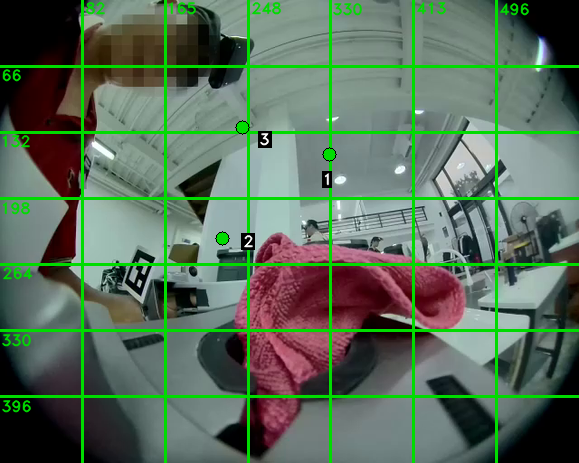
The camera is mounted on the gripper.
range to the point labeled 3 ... 4.4 feet
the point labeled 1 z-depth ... 14.3 feet
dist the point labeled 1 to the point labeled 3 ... 12.6 feet
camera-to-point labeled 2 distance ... 4.2 feet
